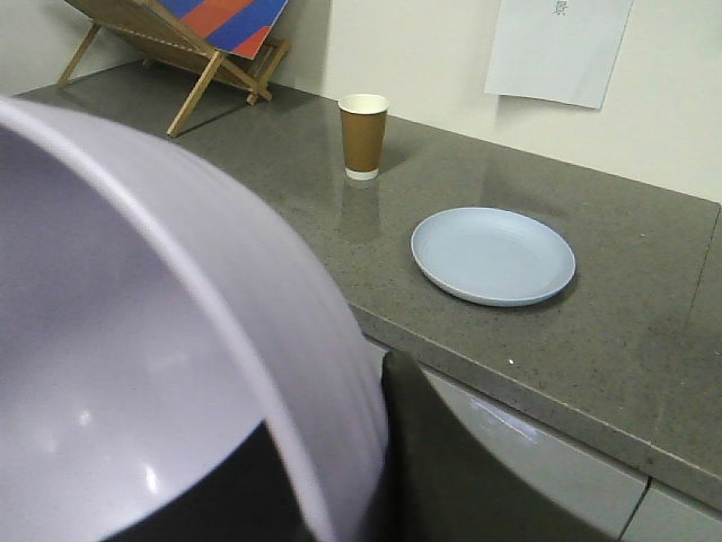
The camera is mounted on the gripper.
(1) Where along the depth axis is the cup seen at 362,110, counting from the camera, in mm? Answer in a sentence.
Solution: From the lens, the cup seen at 362,110 is about 984 millimetres away.
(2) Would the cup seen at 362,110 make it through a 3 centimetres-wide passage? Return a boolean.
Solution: False
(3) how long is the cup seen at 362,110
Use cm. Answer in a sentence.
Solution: From one end to the other, the cup seen at 362,110 is roughly 14.8 centimetres.
